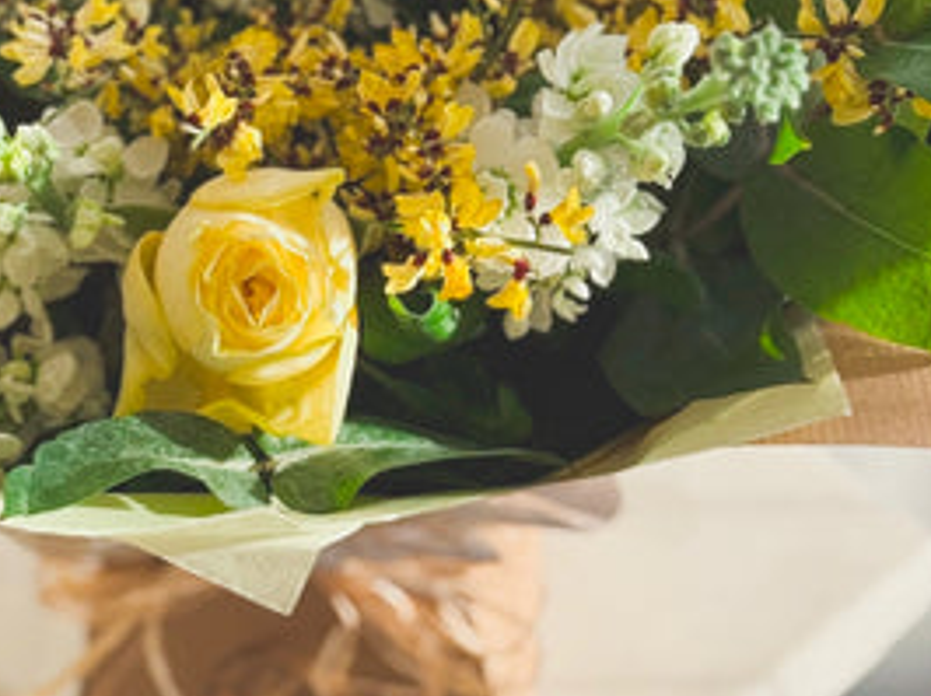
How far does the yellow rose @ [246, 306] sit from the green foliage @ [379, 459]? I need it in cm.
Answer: From the green foliage @ [379, 459] to the yellow rose @ [246, 306] it is 5.0 cm.
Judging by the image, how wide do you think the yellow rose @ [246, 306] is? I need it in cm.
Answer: The breadth of the yellow rose @ [246, 306] is about 5.2 cm.
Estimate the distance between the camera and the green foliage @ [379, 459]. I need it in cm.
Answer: As far as I can tell, the green foliage @ [379, 459] is 57.5 cm from the camera.
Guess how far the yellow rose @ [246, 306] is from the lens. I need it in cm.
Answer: The scene depth at the yellow rose @ [246, 306] is 55.5 cm.
